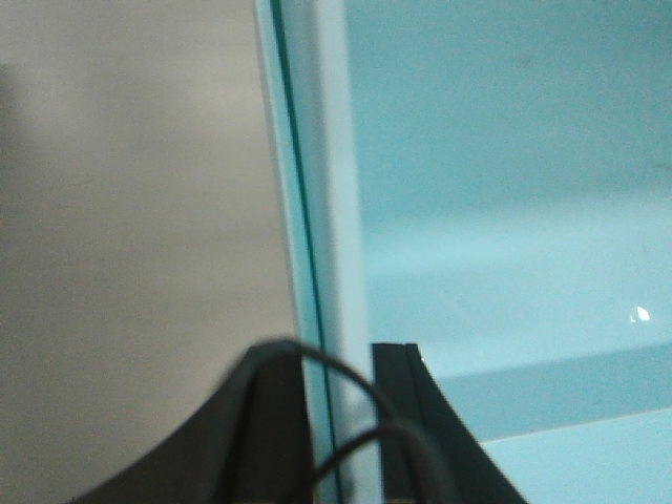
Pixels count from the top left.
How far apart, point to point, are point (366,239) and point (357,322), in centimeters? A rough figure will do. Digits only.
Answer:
15
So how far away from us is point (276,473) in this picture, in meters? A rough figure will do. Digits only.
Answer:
0.07
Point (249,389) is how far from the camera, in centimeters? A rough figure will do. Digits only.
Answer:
9
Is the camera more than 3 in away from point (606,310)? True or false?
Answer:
true
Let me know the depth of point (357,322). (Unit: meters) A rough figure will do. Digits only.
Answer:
0.08
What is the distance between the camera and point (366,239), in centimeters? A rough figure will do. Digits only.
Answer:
23
